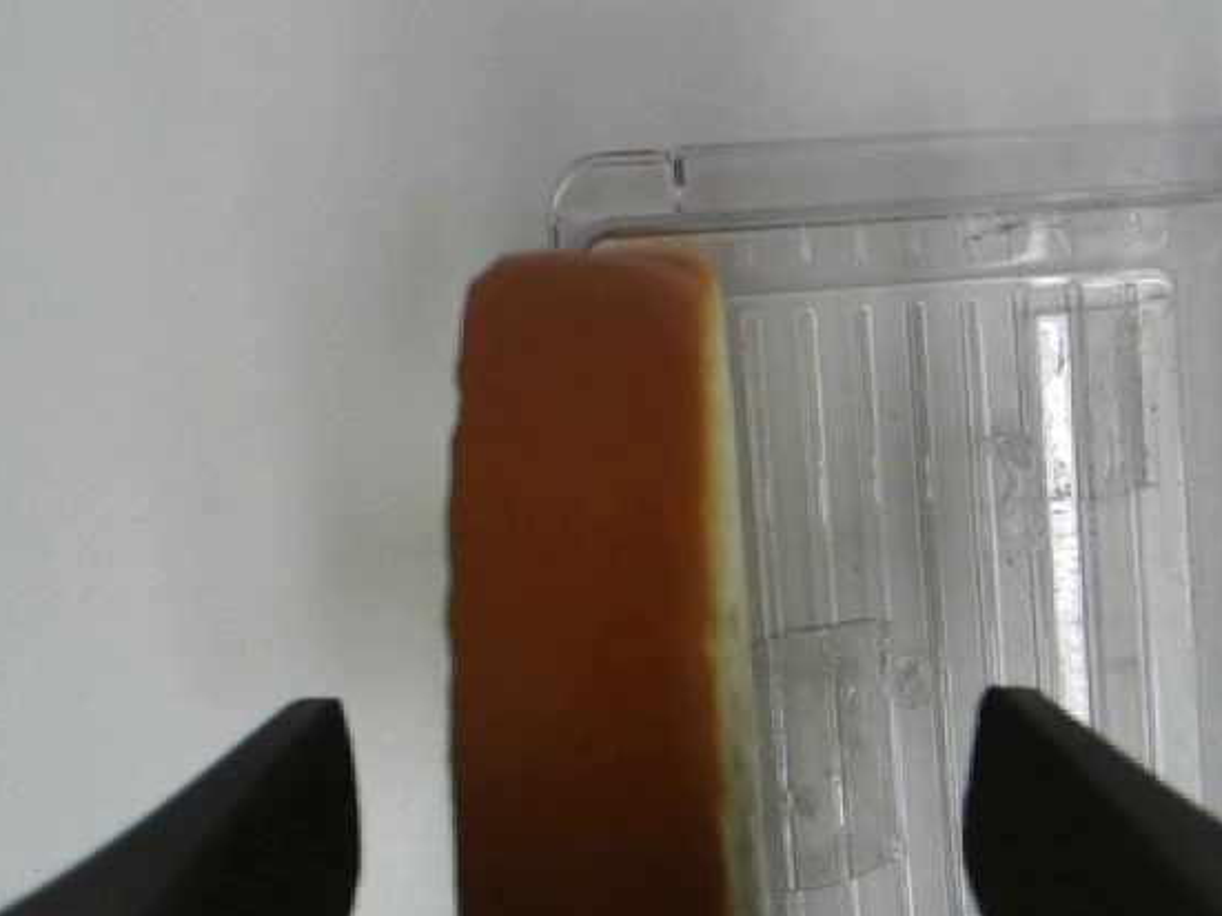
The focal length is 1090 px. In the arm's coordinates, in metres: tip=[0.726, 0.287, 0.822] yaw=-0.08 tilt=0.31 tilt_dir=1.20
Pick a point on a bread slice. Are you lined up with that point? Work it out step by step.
Bread slice: at (586, 668)
Spot straight below the gripper: (657, 771)
Error right in the picture ≈ -0.010 m
Error up in the picture ≈ 0.021 m
Picture right, in the arm's axes = (cos(yaw), sin(yaw)) = (cos(-0.08), sin(-0.08)) = (0.997, -0.080)
Picture up, in the arm's axes = (-sin(yaw), cos(yaw)) = (0.080, 0.997)
Move = error right · picture right + error up · picture up = -0.010 · (0.997, -0.080) + 0.021 · (0.080, 0.997) = (-0.008, 0.022) m
Target = tip + move = (0.726, 0.287) + (-0.008, 0.022) = (0.718, 0.309) m
Length of the move = √((-0.008)² + 0.022²) = 0.023 m
Lined up (within 0.02 m)? 0.023 ≥ 0.02, so no
